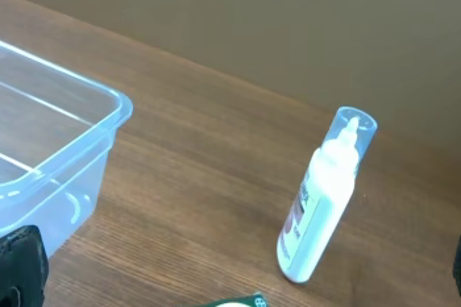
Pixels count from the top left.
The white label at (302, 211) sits 23.0 centimetres from the gripper's fingertips.
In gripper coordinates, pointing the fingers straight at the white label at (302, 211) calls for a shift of 2.8 centimetres right and 14.1 centimetres down.
